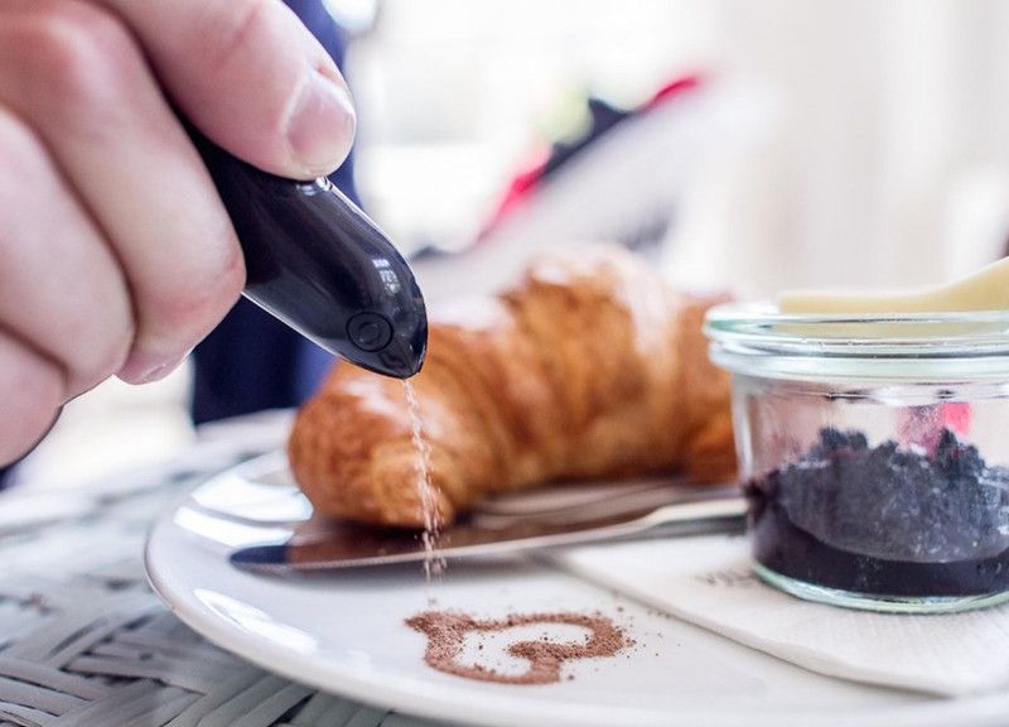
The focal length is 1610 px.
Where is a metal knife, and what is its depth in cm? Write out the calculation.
Pixel: (492, 537)
Endpoints: (231, 559), (746, 510)
Apparent size = √((746 - 231)² + (559 - 510)²) = 517 px
Actual size ≈ 12.9 cm
Distance = focal length × actual size / apparent size = 1610 × 12.9 / 517 = 40.2 cm
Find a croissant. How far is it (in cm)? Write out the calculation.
Pixel: (526, 399)
Endpoints: (291, 463), (704, 350)
Apparent size = √((704 - 291)² + (463 - 350)²) = 428 px
Actual size ≈ 13.2 cm
Distance = focal length × actual size / apparent size = 1610 × 13.2 / 428 = 49.7 cm
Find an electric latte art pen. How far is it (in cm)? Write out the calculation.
Pixel: (323, 266)
Endpoints: (187, 125), (419, 370)
Apparent size = √((419 - 187)² + (370 - 125)²) = 337 px
Actual size ≈ 6.7 cm
Distance = focal length × actual size / apparent size = 1610 × 6.7 / 337 = 32.0 cm
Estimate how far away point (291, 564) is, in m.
0.375
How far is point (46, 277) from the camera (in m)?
0.281
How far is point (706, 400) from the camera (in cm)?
50.9
